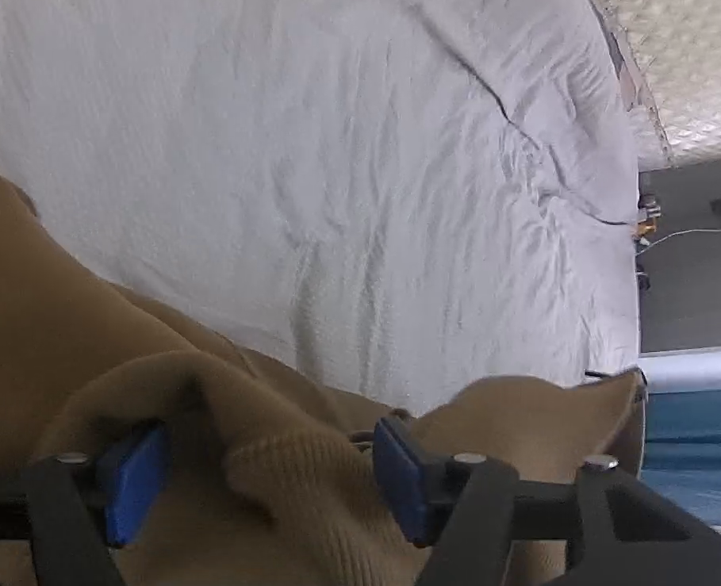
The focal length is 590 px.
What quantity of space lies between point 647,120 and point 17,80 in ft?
4.708

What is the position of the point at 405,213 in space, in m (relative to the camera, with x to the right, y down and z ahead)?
(0.043, -0.074, 0.556)

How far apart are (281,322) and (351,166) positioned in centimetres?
15.9

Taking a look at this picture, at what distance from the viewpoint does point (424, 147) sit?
0.595 metres

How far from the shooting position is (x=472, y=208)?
66.9 centimetres

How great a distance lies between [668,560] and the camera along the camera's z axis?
67 millimetres

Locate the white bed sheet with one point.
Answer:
(192, 32)

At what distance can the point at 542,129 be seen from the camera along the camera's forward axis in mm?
849

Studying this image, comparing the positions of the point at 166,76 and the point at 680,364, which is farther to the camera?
the point at 680,364

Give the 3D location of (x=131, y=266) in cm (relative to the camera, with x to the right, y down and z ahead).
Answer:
(-12.7, -1.5, 31.5)

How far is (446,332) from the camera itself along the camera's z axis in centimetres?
59.6

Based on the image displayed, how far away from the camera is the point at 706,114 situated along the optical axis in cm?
127.8

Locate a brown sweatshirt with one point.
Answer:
(10, 350)

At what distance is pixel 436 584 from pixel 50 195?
0.912ft

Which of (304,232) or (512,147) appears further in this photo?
(512,147)

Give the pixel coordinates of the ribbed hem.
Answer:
[312, 493]

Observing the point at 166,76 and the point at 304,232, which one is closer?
the point at 166,76

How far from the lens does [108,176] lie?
30.5 centimetres

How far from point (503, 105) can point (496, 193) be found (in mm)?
121

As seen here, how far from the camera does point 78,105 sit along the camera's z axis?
0.288 metres
